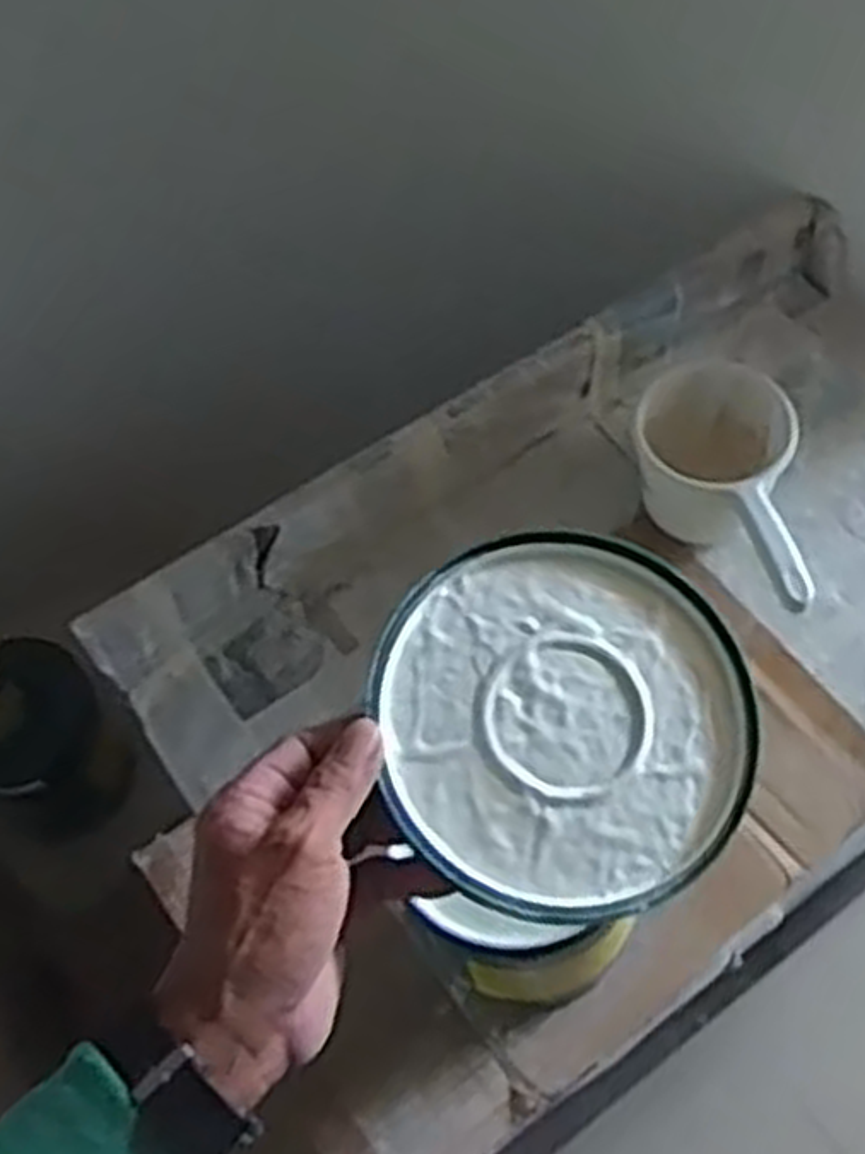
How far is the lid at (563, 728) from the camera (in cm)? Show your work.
Opposite edges: (563, 531), (563, 927)
Actual span ≈ 17.3 cm
Apparent span = 927 - 531 = 396 px
Focal length ≈ 1280 px
Depth = focal length × actual span / apparent span = 1280 × 17.3 / 396 = 55.9 cm
